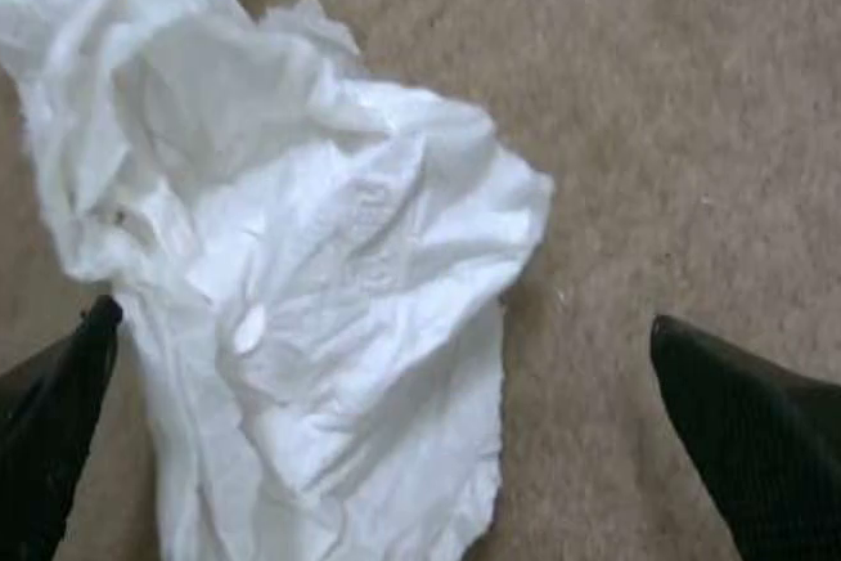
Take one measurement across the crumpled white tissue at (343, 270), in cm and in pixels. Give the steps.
Actual span ≈ 8.4 cm
Opposite edges: (133, 338), (549, 204)
Span in pixels = √((549 − 133)² + (338 − 204)²) = 437 px
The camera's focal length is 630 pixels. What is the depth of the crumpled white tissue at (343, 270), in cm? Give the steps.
Depth = focal length × actual span ÷ span in pixels = 630 × 8.4 ÷ 437 = 12.1 cm
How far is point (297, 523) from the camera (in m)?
0.113
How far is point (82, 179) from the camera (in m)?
0.118
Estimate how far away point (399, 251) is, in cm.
12.1
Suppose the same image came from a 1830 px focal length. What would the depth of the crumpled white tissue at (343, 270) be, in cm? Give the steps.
Depth = focal length × actual span ÷ span in pixels = 1830 × 8.4 ÷ 437 = 35.2 cm
